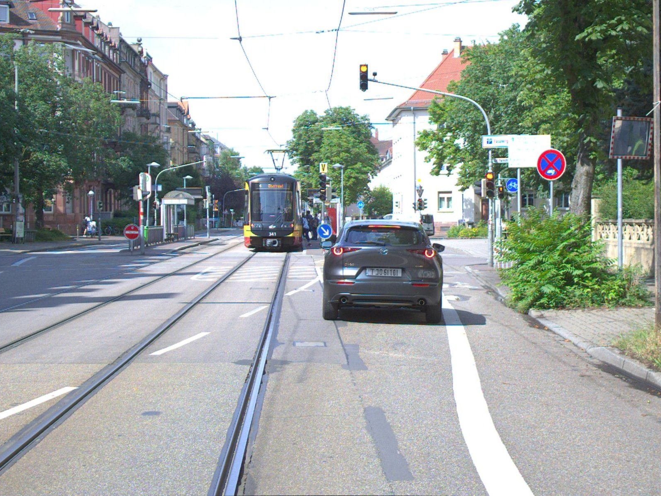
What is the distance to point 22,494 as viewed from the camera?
311 inches

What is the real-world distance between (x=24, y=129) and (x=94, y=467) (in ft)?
226

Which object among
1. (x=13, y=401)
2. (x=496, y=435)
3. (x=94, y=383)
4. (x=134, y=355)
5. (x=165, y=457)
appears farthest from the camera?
(x=134, y=355)

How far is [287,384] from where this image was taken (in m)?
13.4

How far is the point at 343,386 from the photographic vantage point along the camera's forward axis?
13.1m

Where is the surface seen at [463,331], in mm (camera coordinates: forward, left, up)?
(20144, -1888, -1174)

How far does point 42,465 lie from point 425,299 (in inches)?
478

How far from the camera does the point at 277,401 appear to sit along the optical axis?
1195 centimetres

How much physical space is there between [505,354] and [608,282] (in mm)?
8150

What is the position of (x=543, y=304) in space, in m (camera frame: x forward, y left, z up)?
(24.66, -3.70, -0.98)

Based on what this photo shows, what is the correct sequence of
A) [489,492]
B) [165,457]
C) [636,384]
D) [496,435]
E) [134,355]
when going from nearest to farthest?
[489,492], [165,457], [496,435], [636,384], [134,355]

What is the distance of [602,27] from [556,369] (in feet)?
37.8

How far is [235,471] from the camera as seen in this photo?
28.8ft

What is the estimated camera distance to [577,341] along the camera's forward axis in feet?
63.0

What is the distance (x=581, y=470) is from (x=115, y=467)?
2.93m

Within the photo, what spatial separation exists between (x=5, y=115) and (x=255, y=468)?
66817 millimetres

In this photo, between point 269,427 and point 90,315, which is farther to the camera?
point 90,315

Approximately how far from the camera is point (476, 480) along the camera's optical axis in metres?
8.48

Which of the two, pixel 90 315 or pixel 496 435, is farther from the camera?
pixel 90 315

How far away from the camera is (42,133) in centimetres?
7768

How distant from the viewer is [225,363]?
1497 centimetres

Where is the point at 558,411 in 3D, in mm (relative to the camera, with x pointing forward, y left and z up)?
(11846, -1907, -1357)

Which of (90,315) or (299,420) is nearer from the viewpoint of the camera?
(299,420)
